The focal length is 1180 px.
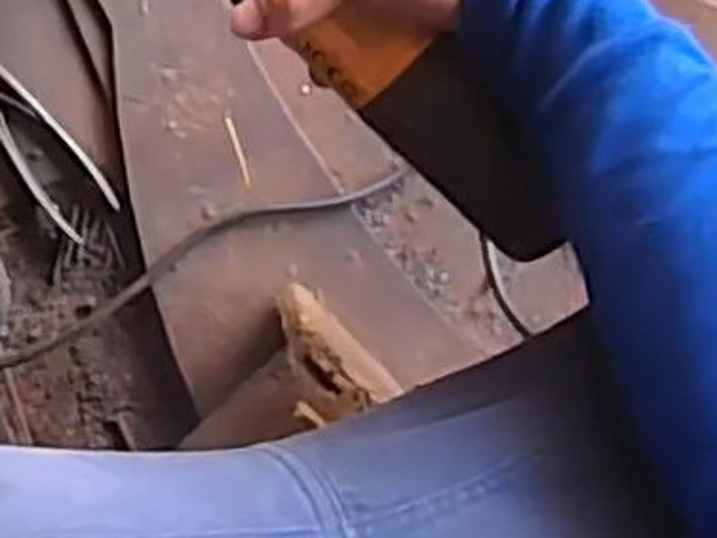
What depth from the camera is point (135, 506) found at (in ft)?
1.351

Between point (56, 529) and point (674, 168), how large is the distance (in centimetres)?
23.7

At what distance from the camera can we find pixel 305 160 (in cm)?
72.8

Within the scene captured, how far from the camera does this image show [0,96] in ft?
2.300

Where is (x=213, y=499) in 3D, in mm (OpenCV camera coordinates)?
(-52, 82, 426)

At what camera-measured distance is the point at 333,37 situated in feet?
1.578

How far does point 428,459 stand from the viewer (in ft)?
1.486

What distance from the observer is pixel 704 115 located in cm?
41.4

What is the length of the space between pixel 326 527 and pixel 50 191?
1.230ft

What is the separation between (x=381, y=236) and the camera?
75.0cm

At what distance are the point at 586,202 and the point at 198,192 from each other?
0.346 meters

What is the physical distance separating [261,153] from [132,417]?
194 millimetres

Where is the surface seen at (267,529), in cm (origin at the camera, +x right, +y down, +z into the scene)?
(-3.2, 9.1, 41.6)

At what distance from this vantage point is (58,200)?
72.2 centimetres

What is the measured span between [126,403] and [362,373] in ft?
0.514

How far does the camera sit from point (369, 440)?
0.469 m

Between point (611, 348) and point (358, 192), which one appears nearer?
point (611, 348)

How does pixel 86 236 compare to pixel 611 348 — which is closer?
pixel 611 348

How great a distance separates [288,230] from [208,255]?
0.171 feet

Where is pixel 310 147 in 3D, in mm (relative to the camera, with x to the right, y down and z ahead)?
(-30, -75, 728)
